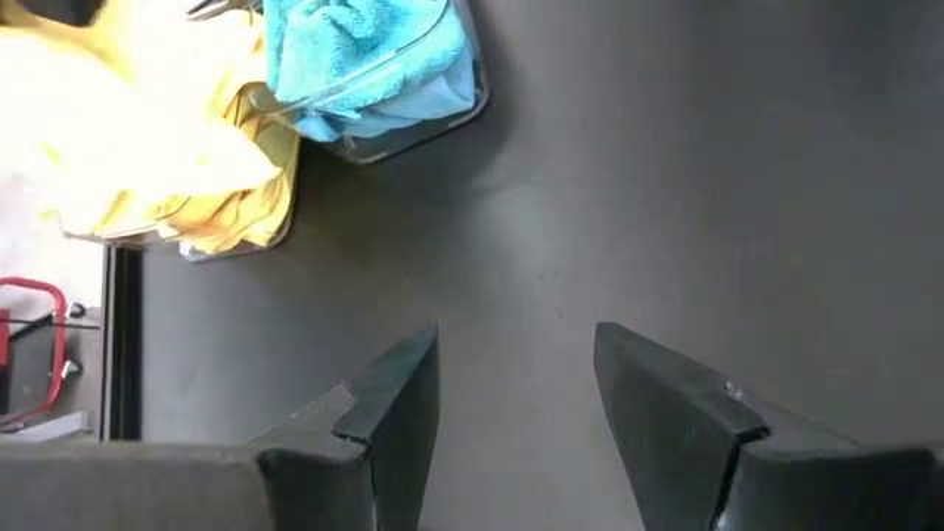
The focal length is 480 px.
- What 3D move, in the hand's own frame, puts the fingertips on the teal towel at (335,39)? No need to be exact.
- 10 centimeters to the left, 9 centimeters up, 25 centimeters forward
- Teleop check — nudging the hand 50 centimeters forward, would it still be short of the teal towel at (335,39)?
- No
